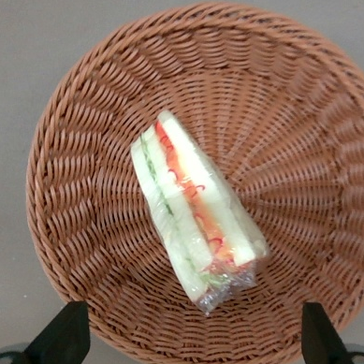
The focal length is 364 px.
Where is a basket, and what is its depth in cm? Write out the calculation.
Pixel: (334, 131)
Endpoints: (86, 53), (345, 325)
Apparent size = √((345 - 86)² + (325 - 53)²) = 376 px
Physical size ≈ 28.9 cm
Distance from the camera = focal length · physical size / apparent size = 364 · 28.9 / 376 = 28.0 cm
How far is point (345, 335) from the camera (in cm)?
35.3
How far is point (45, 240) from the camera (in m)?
0.29
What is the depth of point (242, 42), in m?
0.28
